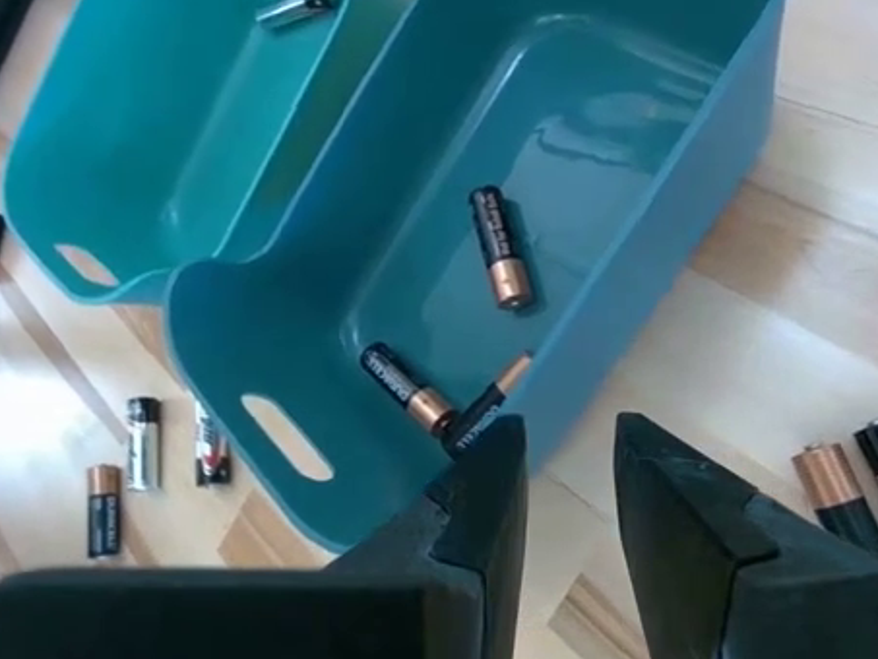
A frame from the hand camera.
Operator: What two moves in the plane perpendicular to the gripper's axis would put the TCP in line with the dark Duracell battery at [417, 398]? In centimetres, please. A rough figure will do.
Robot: Go 4 cm left and 5 cm down.
